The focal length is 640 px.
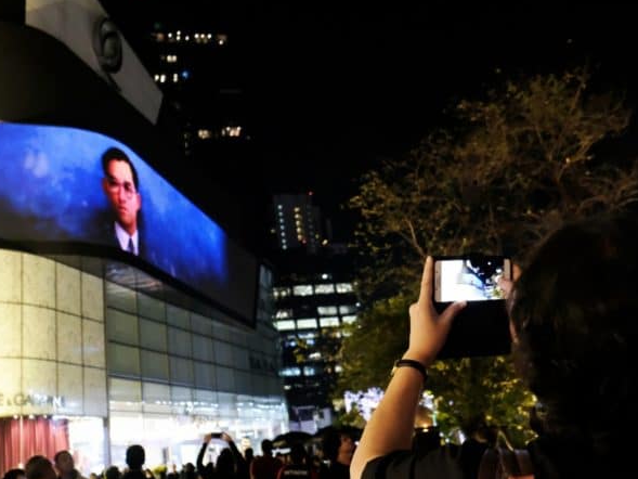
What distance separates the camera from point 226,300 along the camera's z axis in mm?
42316

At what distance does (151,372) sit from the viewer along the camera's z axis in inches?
1244

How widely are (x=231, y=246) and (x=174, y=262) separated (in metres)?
11.4

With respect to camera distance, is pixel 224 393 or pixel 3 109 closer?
pixel 3 109

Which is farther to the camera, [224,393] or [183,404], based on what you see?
[224,393]

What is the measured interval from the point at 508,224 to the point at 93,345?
1759 cm

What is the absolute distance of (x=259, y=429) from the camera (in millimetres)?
50130

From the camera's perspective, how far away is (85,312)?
25.1 m

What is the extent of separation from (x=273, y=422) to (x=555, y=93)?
150ft

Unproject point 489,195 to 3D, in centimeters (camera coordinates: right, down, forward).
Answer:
(401, -104, 1539)

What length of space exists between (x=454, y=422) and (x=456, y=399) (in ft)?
8.43

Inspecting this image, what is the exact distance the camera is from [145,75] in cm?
3483

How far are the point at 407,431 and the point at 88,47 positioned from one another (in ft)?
95.7

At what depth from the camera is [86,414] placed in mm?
24133

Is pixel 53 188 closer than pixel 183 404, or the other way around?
pixel 53 188

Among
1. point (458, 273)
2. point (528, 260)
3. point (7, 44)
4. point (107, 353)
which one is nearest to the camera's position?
point (528, 260)

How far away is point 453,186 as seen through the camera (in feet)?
51.3

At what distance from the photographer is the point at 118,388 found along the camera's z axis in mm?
27833

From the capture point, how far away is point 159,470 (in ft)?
85.1

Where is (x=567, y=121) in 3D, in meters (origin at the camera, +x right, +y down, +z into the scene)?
(5.18, -2.46, 13.73)

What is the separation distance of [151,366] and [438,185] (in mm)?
21024

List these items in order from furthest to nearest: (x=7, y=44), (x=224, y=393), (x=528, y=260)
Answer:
1. (x=224, y=393)
2. (x=7, y=44)
3. (x=528, y=260)

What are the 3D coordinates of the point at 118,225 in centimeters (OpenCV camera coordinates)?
(-834, -56, 2614)
